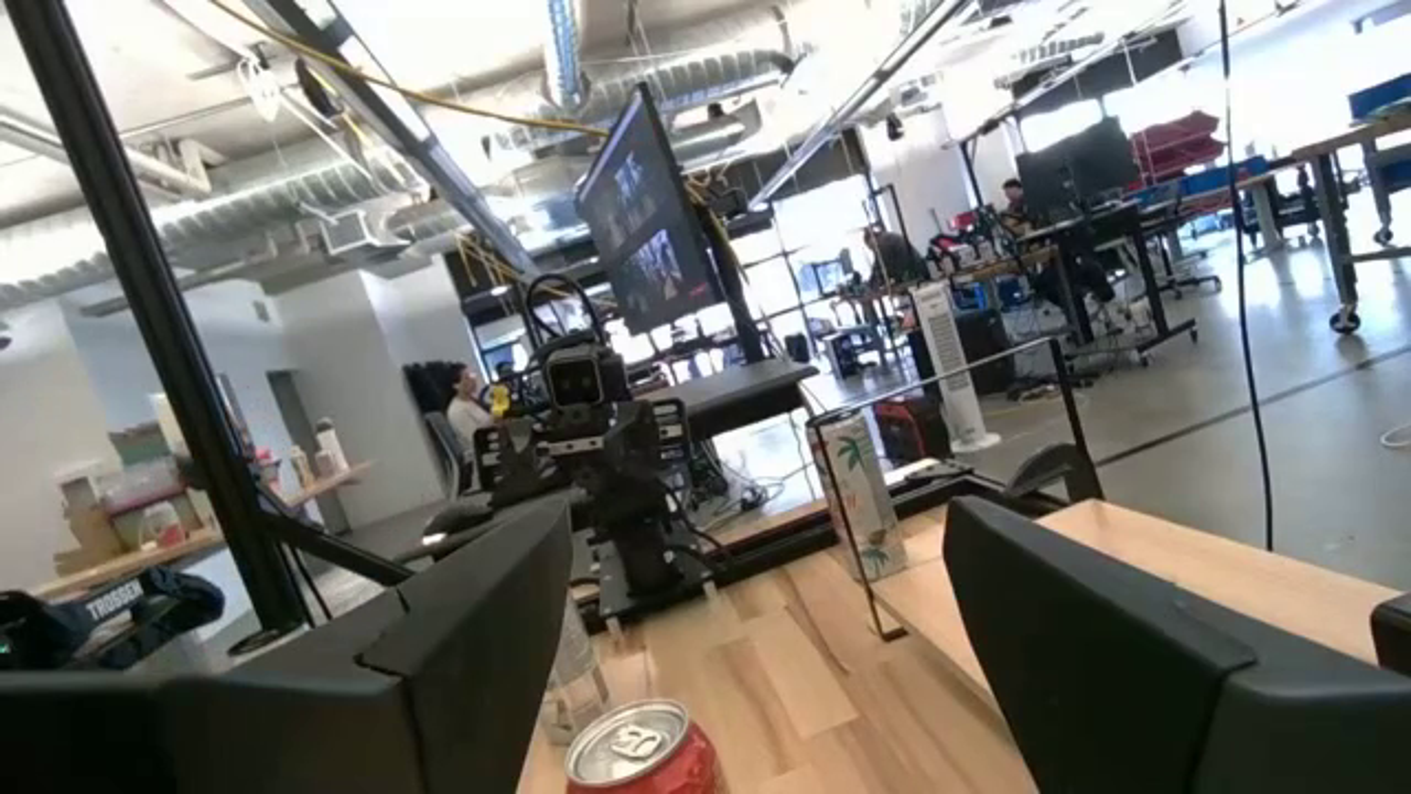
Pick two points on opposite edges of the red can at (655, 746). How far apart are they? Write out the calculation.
Actual size ~ 6.0 cm
Edges: (572, 746), (713, 746)
Size in the image = 713 - 572 = 141 px
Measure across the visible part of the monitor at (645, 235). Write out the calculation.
Actual size ~ 34.8 cm
Edges: (608, 137), (677, 316)
Size in the image = sqrt((677 - 608)**2 + (316 - 137)**2) = 192 px
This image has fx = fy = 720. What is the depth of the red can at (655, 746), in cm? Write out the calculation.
Distance = focal length * actual size / size in the image = 720 * 6.0 / 141 = 30.6 cm
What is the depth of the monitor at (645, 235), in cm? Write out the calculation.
Distance = focal length * actual size / size in the image = 720 * 34.8 / 192 = 130.5 cm
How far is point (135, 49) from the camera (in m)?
2.922
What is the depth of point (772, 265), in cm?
524.4
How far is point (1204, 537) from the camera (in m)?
0.456
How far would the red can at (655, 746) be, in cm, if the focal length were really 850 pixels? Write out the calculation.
Distance = focal length * actual size / size in the image = 850 * 6.0 / 141 = 36.2 cm
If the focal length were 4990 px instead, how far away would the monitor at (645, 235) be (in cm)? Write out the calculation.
Distance = focal length * actual size / size in the image = 4990 * 34.8 / 192 = 904.4 cm
